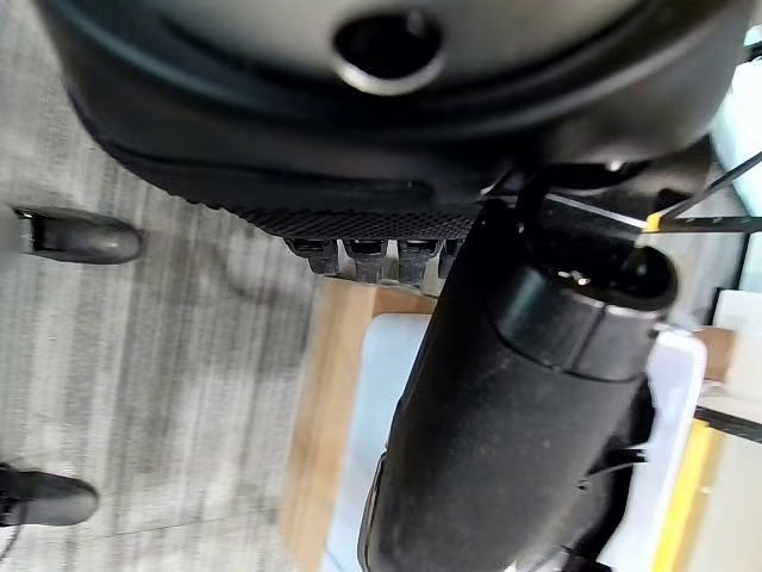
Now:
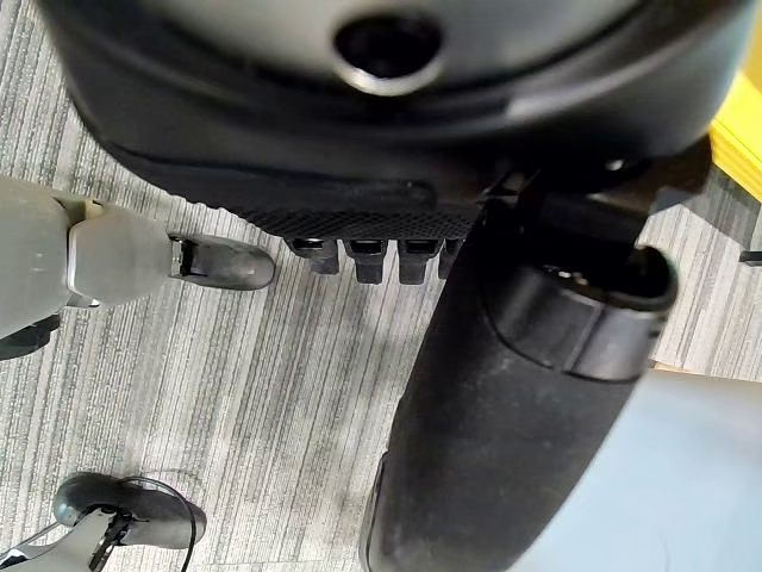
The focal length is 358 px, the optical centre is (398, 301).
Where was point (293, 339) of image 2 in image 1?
[172, 313]
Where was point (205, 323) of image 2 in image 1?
[67, 299]
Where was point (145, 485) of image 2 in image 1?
[24, 467]
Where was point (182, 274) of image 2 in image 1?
[35, 250]
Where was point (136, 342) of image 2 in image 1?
out of view
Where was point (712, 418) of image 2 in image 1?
hidden
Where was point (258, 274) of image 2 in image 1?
[122, 247]
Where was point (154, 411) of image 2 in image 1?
[23, 393]
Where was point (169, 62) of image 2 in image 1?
on the gripper
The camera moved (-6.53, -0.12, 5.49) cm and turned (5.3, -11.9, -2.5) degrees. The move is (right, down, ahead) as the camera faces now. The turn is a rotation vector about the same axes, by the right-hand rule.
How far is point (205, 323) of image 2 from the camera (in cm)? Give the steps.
Match in image 1: (67, 299)
Lens distortion: small
Without the rotation = (67, 299) rotated by (-5.3, 11.9, 2.5) degrees = (183, 319)
Shift in x = 183 - 205 = -22 px
Pixels from centre = 183 - 398 = -215 px
Depth = (focal length · move right - pixels from centre · move ahead) / shift = (358 · (-6.53) - (-215) · 5.49) / (-22) = (-2337.74 - (-1180.35)) / (-22) = -1157.39 / (-22) = 52.6 cm
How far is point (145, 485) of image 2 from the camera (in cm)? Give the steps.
Match in image 1: (24, 467)
Lens distortion: too large to triangulate
Estimated depth ≈ 53.0 cm
